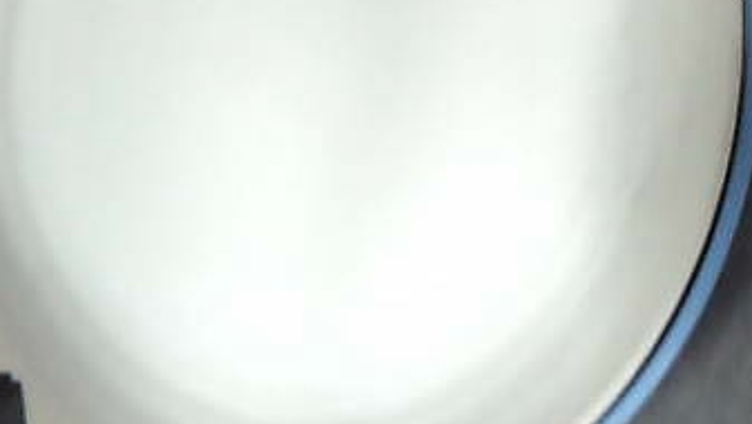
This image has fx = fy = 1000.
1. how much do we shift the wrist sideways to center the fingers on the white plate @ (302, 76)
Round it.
About 2 cm left.
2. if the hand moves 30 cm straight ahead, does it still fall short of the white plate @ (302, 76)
Nope.
